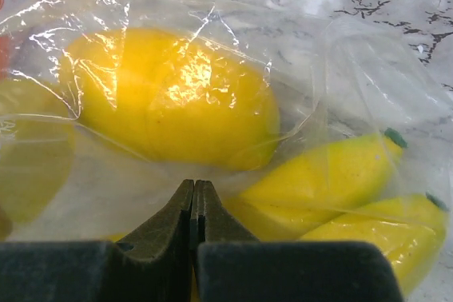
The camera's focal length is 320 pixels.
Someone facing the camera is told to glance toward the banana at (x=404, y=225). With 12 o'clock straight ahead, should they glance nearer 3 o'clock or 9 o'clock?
9 o'clock
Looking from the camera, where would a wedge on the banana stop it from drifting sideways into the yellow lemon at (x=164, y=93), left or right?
left
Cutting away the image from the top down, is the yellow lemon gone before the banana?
yes
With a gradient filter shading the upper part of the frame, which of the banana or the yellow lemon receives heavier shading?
the yellow lemon
